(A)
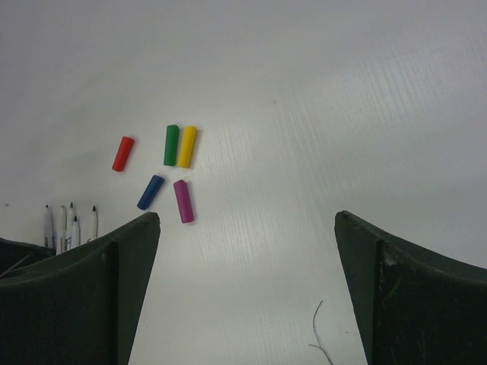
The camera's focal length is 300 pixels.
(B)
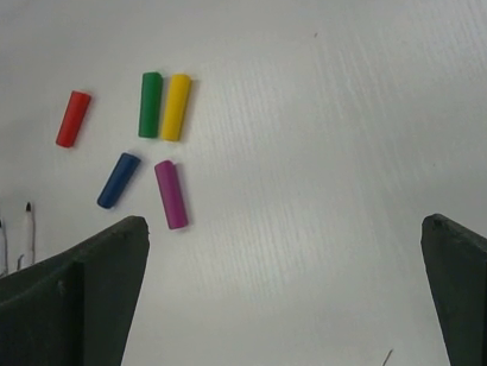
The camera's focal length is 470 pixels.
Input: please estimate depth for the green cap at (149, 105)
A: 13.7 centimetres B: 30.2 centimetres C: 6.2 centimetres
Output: B
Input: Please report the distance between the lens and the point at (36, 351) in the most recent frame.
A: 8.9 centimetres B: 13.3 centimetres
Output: A
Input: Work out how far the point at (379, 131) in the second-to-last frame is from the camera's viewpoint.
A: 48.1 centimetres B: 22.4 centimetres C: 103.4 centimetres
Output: B
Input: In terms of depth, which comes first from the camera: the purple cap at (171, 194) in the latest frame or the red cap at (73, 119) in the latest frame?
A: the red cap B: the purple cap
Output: B
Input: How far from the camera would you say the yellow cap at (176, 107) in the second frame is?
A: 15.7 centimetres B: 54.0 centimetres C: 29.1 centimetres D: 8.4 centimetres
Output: C
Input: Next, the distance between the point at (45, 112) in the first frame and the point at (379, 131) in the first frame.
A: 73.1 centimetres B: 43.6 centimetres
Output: B
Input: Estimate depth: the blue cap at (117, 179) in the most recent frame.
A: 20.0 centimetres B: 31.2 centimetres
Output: B
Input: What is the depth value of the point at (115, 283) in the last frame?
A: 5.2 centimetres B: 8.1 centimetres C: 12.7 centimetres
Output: C
